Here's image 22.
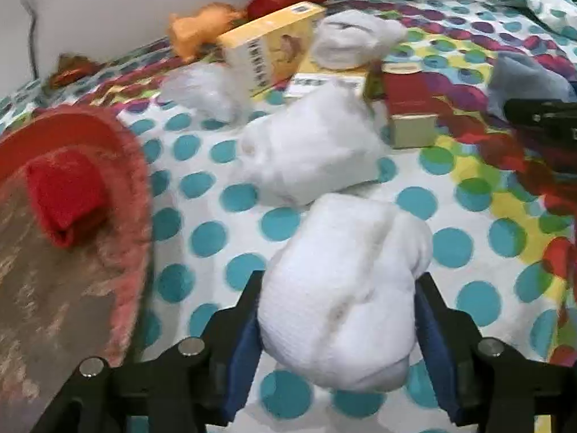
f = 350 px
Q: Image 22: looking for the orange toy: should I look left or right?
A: Left
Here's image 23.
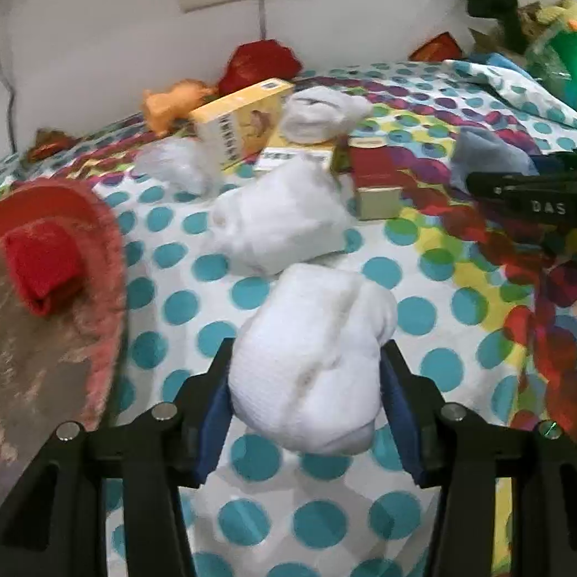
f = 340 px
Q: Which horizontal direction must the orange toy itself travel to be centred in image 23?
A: Right
